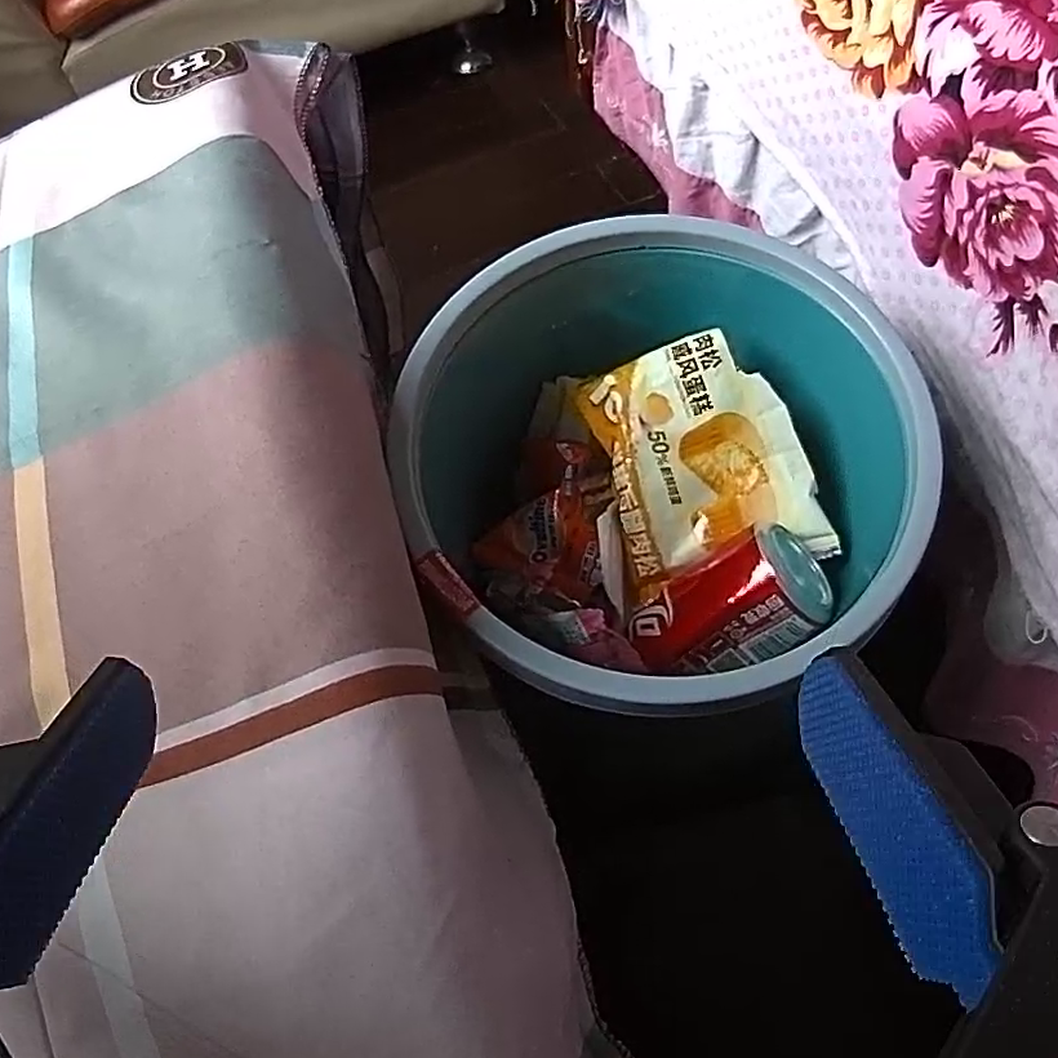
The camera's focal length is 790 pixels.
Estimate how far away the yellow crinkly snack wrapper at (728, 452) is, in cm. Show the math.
True size: about 9.4 cm
Edges: (614, 483), (795, 435)
Size in the image = sqrt((795 - 614)^2 + (483 - 435)^2) = 187 px
Depth = focal length * true size / size in the image = 790 * 9.4 / 187 = 39.7 cm
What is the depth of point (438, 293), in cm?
97.9
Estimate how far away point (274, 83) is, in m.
0.47
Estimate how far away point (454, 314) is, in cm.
36.1
